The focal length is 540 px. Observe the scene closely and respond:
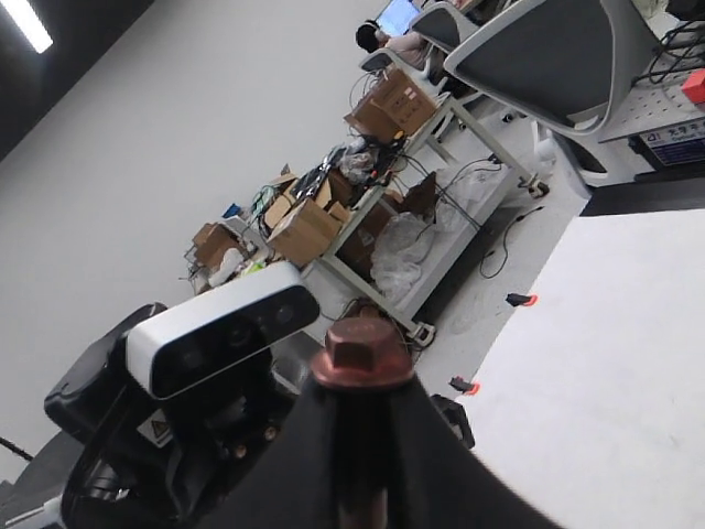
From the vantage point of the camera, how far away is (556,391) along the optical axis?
2.181 ft

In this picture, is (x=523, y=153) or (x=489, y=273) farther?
(x=523, y=153)

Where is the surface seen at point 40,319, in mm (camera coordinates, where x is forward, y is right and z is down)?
(3903, -2264, 557)

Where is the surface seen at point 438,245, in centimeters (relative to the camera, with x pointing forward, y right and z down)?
(283.3, 43.1, 2.1)

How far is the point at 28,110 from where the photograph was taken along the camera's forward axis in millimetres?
3867

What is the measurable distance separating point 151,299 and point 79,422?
13.546 feet

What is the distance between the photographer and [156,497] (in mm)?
259

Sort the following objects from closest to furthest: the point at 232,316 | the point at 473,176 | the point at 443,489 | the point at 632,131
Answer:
the point at 443,489, the point at 232,316, the point at 632,131, the point at 473,176

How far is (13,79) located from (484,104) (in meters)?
3.554

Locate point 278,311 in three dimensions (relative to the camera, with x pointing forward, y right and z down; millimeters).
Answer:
(227, -33, 29)

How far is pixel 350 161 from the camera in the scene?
2.725 m

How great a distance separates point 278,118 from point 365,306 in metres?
2.089

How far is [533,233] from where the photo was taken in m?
2.585

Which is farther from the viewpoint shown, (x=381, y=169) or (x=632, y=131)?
(x=381, y=169)

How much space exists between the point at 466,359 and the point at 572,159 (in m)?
1.025

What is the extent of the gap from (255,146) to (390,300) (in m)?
2.073

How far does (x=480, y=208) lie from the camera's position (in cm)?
279.9

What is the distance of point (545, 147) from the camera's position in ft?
5.551

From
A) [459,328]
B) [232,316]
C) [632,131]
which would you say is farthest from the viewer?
[459,328]

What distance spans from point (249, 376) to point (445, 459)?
18.5 centimetres

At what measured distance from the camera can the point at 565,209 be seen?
8.189ft

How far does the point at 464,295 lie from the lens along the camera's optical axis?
8.865 feet

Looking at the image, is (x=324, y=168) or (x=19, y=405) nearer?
(x=324, y=168)
